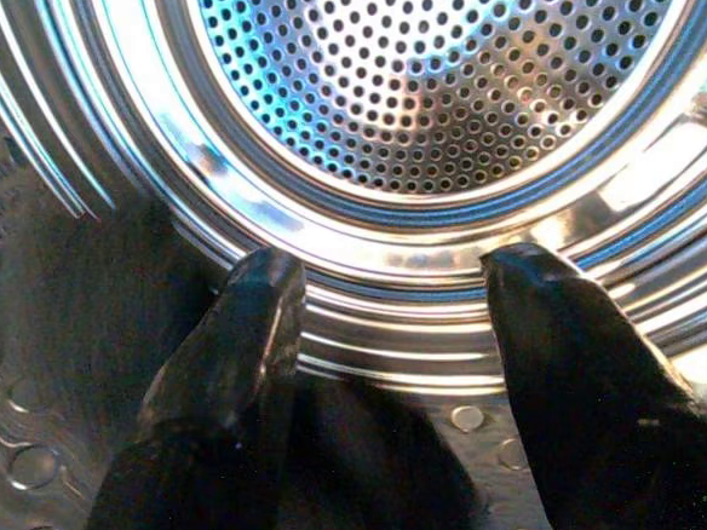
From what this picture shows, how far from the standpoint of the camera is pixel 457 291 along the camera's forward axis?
0.39m

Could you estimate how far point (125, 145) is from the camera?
1.231 ft

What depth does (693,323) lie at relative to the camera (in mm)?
316

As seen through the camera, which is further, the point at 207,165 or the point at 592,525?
the point at 207,165

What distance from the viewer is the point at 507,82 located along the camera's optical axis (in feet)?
1.16

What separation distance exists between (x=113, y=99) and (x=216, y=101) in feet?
0.25

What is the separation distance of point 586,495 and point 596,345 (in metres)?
0.02

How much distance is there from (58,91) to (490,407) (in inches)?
14.84

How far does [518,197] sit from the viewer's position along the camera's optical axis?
383 millimetres

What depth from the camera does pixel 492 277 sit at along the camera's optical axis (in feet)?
0.31

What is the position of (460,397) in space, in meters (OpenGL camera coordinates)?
(0.078, -0.096, -0.357)

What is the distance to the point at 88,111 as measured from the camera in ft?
1.17

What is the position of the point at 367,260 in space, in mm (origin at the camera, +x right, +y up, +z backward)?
(11, 4, -409)

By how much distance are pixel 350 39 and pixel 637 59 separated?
0.20 meters

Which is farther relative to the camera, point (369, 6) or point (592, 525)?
point (369, 6)

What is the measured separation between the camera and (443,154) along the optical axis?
1.280ft

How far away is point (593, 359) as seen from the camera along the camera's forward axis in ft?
0.20

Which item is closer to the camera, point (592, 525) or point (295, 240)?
point (592, 525)

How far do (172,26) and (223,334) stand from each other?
1.238 feet

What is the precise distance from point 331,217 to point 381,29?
0.490 feet

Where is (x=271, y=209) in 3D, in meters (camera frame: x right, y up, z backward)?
(-0.069, 0.046, -0.411)
